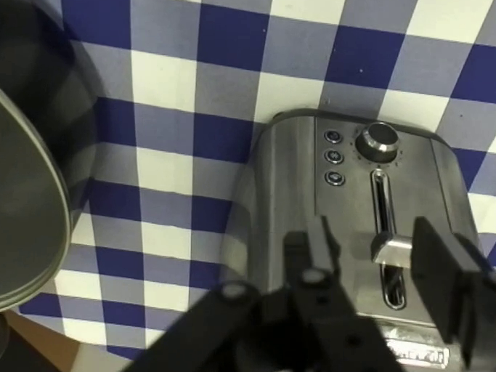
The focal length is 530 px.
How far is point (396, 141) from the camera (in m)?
0.34
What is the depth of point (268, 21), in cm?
34.1
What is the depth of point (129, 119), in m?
0.40
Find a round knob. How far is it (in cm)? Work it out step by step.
Pixel: (378, 139)
Endpoints: (357, 137), (398, 147)
Apparent size = √((398 − 357)² + (147 − 137)²) = 42 px
Real size ≈ 2.6 cm
Distance from the camera = focal length × real size ÷ apparent size = 530 × 2.6 ÷ 42 = 32.8 cm
